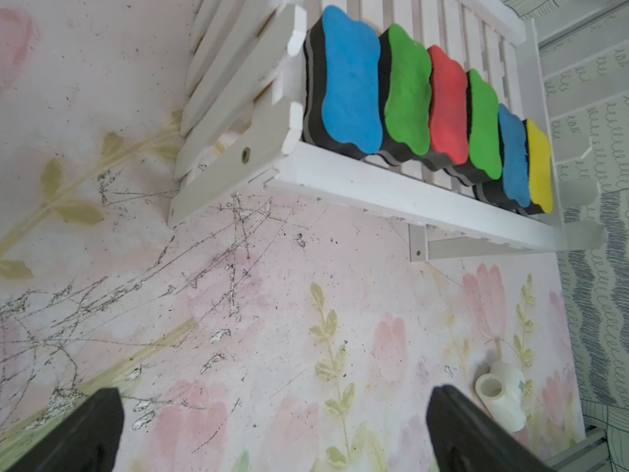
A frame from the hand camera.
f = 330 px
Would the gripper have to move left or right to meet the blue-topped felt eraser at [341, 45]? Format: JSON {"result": "right"}
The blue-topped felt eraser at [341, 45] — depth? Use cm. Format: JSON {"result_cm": 16.3}
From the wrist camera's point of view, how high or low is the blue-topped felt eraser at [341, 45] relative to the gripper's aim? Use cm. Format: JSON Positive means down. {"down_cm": -8.8}
